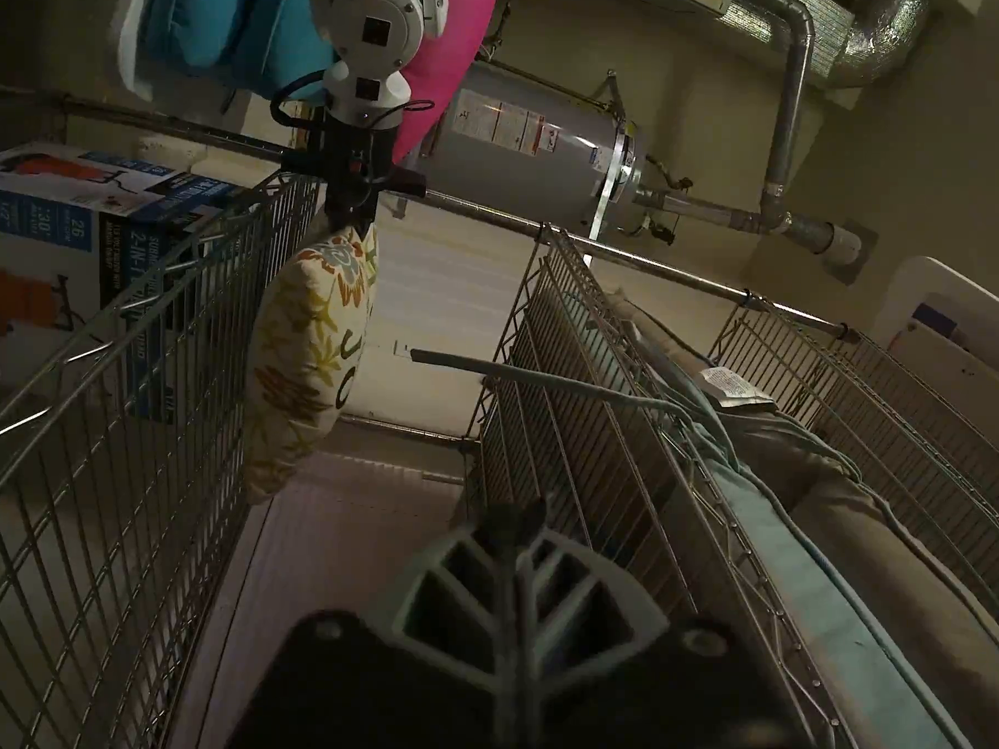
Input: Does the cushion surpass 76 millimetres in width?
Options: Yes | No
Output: Yes
